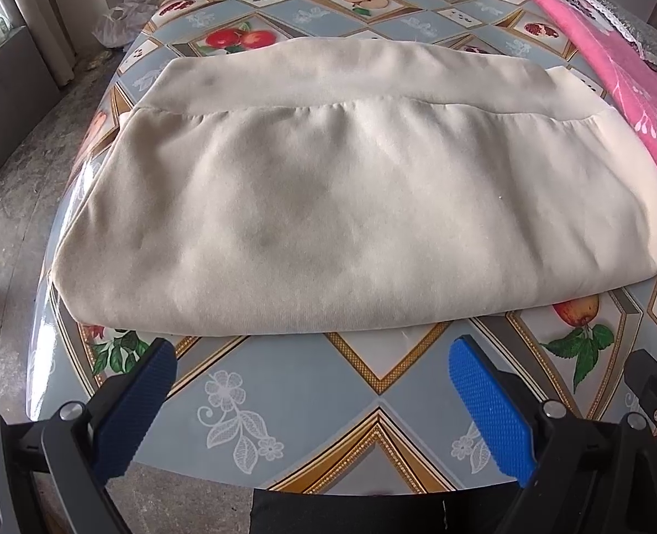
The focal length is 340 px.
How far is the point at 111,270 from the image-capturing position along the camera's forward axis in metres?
0.163

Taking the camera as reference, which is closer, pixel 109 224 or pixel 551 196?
pixel 109 224

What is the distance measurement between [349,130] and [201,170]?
10.1 cm

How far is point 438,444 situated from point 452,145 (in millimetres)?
178

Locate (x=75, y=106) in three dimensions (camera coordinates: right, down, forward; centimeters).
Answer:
(-98.4, -61.2, 93.9)

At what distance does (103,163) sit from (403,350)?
0.234m

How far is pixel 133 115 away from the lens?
210mm

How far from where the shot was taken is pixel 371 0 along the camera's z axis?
15.18 inches

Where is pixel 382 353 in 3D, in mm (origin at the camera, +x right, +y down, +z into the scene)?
(30, 47, 181)

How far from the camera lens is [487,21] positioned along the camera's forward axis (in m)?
0.390

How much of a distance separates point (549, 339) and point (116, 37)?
5.673 ft

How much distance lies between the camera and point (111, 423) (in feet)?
0.208

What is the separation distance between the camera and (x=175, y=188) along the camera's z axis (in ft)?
0.647

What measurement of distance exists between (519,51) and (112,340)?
0.559 meters

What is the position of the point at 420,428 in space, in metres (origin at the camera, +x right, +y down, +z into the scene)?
(0.051, 0.088, 0.166)

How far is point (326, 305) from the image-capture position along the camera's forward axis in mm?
167

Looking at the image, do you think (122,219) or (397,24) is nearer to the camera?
(122,219)

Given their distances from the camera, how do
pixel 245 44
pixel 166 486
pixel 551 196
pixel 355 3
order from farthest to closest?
1. pixel 166 486
2. pixel 355 3
3. pixel 245 44
4. pixel 551 196

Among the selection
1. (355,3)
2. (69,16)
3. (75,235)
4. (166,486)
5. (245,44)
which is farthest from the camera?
(69,16)

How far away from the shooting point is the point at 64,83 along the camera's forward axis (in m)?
0.964

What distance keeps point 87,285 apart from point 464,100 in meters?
0.294

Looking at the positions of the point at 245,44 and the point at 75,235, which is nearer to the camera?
the point at 75,235

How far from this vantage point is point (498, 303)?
17.2 centimetres
